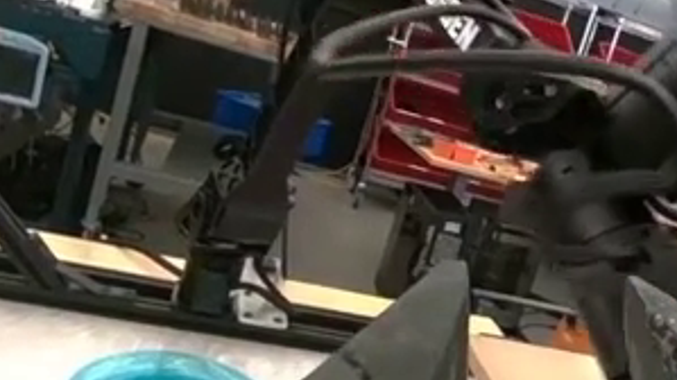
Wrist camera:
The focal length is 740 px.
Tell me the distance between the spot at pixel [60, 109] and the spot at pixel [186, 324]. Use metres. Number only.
2.248
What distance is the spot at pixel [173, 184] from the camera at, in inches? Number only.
115.2
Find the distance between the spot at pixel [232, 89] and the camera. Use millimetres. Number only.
3883
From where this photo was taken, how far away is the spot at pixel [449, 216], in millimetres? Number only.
2983
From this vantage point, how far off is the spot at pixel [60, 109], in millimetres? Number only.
2776
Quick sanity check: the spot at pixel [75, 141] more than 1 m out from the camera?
Yes.
